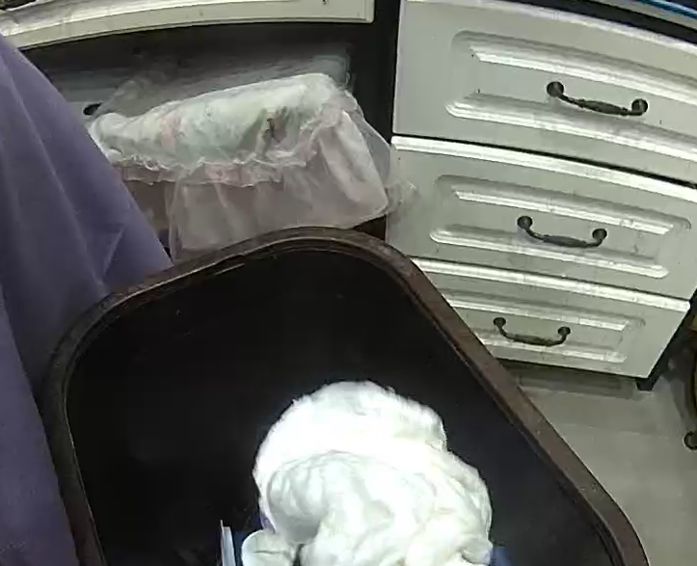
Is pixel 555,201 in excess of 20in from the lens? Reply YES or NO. YES
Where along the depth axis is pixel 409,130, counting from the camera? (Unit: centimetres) 65.3cm
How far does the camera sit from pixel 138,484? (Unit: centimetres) 34.3cm
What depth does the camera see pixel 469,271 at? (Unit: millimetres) 761mm
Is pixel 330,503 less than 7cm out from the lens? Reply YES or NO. NO
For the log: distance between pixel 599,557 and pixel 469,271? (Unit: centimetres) 56.8cm
